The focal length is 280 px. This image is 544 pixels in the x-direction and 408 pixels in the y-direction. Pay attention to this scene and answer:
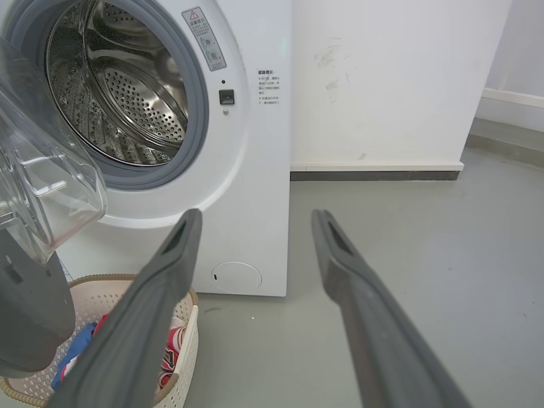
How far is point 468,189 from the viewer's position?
3.527 ft

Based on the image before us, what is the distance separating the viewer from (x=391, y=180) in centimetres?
113.4

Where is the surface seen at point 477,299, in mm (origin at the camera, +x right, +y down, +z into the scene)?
(482, 224, 683)

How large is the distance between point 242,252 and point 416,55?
82.6 centimetres

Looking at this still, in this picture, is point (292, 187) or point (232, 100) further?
point (292, 187)

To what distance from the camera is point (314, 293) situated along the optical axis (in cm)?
69.7

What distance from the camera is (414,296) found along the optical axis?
694 mm

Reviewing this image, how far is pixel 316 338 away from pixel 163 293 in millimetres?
601

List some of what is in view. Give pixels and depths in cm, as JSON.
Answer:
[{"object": "machine", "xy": [254, 169], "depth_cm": 46.2}]

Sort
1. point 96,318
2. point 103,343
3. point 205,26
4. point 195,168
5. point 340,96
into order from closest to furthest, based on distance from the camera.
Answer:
point 103,343 → point 205,26 → point 195,168 → point 96,318 → point 340,96

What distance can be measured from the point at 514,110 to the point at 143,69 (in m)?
1.68

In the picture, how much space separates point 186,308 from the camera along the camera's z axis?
0.54m

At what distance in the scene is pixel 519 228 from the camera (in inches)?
34.86

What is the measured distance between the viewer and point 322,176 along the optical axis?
1.13 meters

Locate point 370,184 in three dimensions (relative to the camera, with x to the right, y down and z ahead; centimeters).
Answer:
(37.7, -7.7, 111.8)

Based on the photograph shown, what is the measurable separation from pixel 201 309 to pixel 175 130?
52.2 centimetres

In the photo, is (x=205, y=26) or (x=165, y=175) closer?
(x=205, y=26)

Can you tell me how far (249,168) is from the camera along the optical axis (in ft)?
1.51
